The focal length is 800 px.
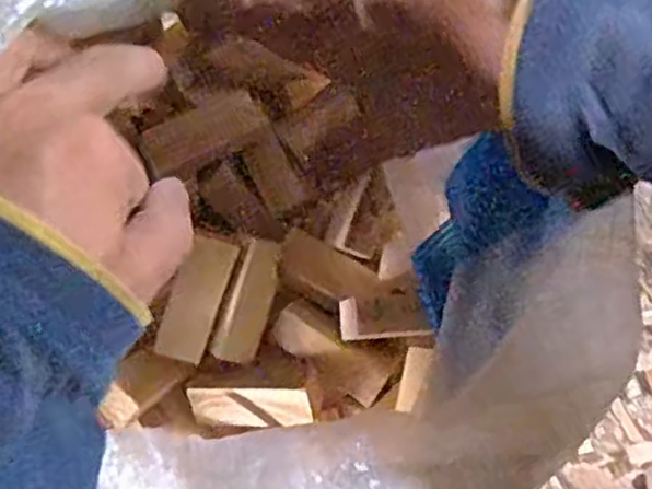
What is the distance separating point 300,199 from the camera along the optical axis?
359mm

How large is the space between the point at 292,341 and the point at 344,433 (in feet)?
0.244

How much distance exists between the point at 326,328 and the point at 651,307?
0.265 metres

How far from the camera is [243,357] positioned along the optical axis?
1.095 ft

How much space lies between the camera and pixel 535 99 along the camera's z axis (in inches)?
9.54

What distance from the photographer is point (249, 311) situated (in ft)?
1.099

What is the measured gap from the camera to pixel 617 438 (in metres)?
0.497

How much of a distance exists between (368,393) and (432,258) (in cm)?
6.4

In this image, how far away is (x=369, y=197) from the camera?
345mm

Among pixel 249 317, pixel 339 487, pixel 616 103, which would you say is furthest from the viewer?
pixel 249 317

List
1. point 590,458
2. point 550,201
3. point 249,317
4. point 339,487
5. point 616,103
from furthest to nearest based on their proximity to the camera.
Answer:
point 590,458 → point 249,317 → point 550,201 → point 339,487 → point 616,103

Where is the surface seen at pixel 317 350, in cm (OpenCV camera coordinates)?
(-0.3, 4.5, 33.7)

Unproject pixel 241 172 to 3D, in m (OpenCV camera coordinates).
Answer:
(-0.038, -0.032, 0.359)

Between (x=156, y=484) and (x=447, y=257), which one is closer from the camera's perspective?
(x=156, y=484)

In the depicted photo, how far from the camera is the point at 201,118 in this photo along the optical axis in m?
0.354

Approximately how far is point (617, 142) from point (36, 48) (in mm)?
190

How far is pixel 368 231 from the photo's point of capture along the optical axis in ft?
1.133

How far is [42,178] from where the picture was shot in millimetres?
216

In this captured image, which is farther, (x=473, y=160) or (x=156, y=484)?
(x=473, y=160)

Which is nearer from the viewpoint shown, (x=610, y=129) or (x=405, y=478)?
(x=610, y=129)

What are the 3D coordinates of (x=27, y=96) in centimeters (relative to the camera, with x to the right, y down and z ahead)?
(-8.4, -4.2, 22.7)

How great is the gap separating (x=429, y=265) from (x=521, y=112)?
0.292 feet

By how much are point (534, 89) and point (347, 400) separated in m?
0.159
